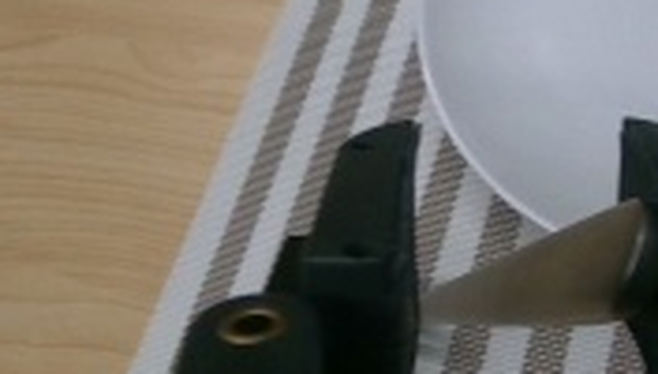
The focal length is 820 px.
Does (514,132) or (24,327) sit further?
(24,327)

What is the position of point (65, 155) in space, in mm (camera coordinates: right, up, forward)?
(-101, 13, 335)

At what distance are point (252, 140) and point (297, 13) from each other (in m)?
0.05

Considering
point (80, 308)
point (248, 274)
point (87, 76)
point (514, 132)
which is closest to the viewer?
point (514, 132)

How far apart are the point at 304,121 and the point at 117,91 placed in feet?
0.29

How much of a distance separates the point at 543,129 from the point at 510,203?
0.03 meters

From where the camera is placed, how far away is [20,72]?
36.7 centimetres

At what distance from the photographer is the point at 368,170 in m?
0.09

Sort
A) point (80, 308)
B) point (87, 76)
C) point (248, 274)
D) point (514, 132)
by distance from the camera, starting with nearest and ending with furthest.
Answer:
1. point (514, 132)
2. point (248, 274)
3. point (80, 308)
4. point (87, 76)

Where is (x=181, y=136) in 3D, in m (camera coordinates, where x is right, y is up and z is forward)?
(-0.053, 0.019, 0.313)

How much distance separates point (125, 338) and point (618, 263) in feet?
0.74

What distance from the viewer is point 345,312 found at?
76 millimetres

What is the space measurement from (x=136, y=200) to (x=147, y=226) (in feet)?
0.04

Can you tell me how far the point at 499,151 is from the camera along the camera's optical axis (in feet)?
0.77

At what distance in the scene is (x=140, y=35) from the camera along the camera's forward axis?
1.132 ft

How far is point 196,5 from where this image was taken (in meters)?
0.34

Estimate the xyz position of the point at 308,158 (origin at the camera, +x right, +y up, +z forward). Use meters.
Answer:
(-0.006, 0.010, 0.284)

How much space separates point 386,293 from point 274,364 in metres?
0.01

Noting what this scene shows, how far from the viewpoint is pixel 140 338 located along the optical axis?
0.28 m

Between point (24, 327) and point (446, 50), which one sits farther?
point (24, 327)

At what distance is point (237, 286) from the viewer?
277mm

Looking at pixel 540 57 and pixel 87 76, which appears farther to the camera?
pixel 87 76

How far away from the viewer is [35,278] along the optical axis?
1.038ft
